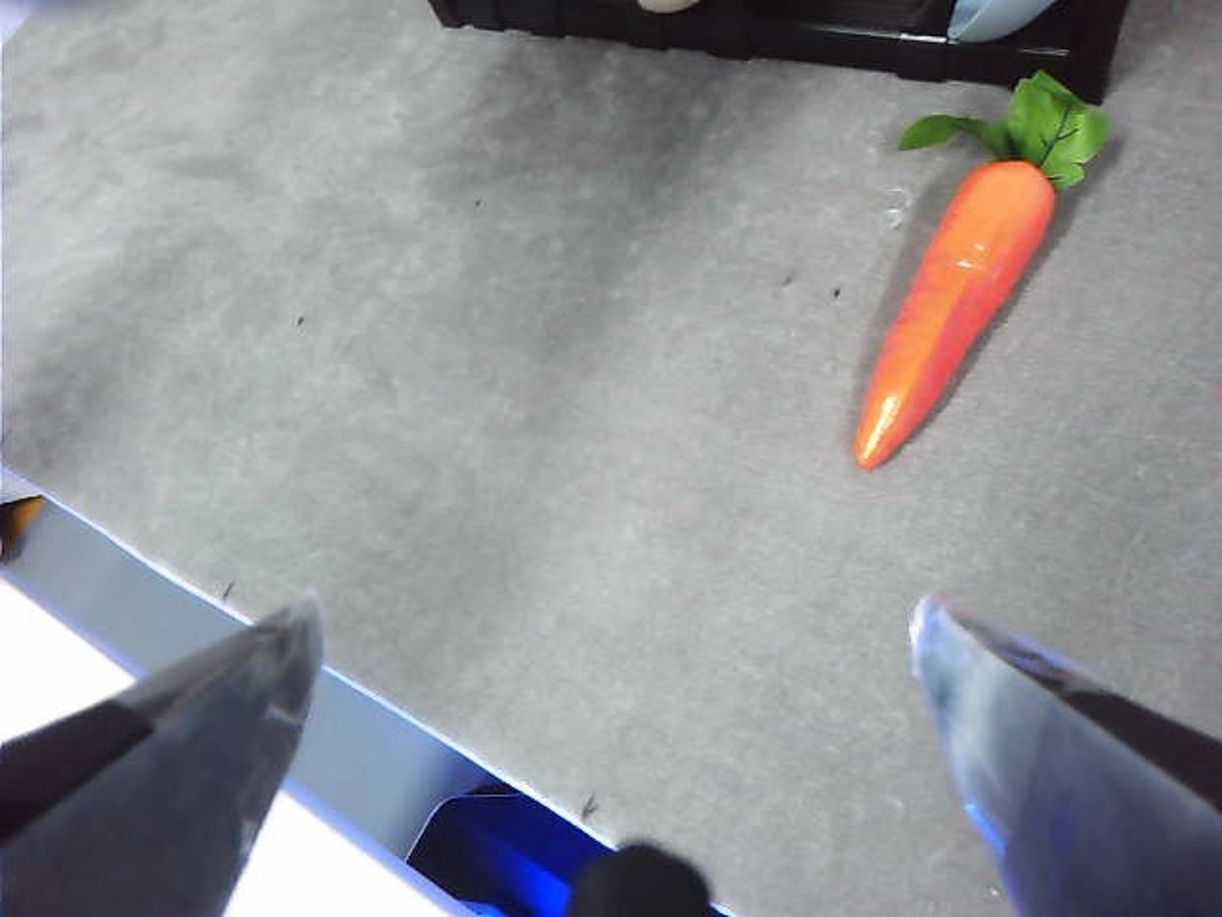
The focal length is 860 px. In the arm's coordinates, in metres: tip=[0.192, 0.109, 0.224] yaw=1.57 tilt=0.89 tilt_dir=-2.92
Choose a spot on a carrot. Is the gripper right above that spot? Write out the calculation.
Carrot: pixel (955, 295)
Spot straight below the gripper: (774, 796)
Error right in the picture ≈ 0.091 m
Error up in the picture ≈ 0.180 m
Picture right, in the arm's axes = (cos(yaw), sin(yaw)) = (cos(1.57), sin(1.57)) = (0.001, 1.000)
Picture up, in the arm's axes = (-sin(yaw), cos(yaw)) = (-1.000, 0.001)
Move = error right · picture right + error up · picture up = 0.091 · (0.001, 1.000) + 0.180 · (-1.000, 0.001) = (-0.180, 0.091) m
Goal = tip + move = (0.192, 0.109) + (-0.180, 0.091) = (0.012, 0.200) m
Length of the move = √((-0.180)² + 0.091²) = 0.202 m
Lined up (within 0.02 m)? 0.202 ≥ 0.02, so no
